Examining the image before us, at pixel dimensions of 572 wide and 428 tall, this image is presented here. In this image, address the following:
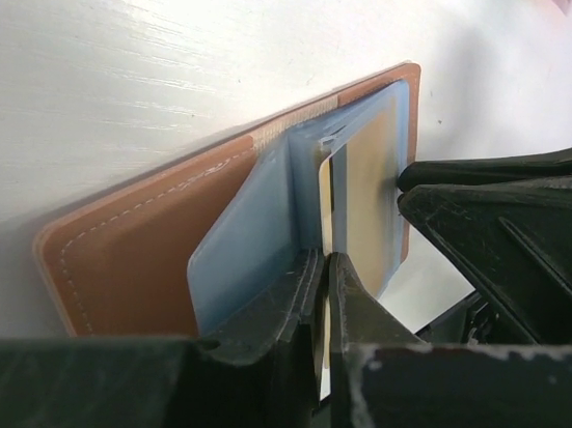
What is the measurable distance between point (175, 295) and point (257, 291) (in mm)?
23

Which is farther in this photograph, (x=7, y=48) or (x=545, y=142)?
(x=545, y=142)

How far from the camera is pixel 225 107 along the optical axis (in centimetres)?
12.0

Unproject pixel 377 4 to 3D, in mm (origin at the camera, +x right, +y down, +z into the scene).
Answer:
(33, -75, 157)

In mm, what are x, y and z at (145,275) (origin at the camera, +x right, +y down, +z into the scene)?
(-34, 15, 115)

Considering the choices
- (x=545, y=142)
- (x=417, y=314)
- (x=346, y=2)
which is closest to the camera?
(x=346, y=2)

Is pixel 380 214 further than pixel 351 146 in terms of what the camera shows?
Yes

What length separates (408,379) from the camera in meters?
0.031

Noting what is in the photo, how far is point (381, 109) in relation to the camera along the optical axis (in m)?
0.167

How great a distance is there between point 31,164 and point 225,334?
0.160ft

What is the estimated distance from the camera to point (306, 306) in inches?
3.79

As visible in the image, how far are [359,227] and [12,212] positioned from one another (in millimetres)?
112

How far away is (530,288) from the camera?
163mm

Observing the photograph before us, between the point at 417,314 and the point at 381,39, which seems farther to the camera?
the point at 417,314

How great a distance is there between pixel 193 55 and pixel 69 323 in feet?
0.218

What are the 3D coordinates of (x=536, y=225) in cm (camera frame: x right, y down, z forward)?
(9.1, 0.4, 15.4)

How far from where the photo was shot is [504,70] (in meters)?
0.287

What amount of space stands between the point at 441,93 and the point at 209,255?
6.27 inches

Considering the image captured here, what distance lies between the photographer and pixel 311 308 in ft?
0.321

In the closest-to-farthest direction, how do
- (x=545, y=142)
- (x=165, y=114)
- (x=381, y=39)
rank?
1. (x=165, y=114)
2. (x=381, y=39)
3. (x=545, y=142)

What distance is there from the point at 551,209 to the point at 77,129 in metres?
0.148

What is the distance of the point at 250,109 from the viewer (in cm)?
12.7

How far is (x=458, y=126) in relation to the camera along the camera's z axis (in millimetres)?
252
